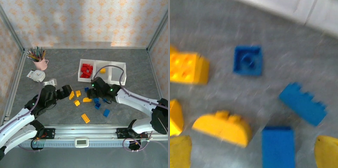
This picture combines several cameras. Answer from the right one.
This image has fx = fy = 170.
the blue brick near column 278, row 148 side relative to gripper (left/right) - right
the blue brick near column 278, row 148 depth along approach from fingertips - 5.2 centimeters
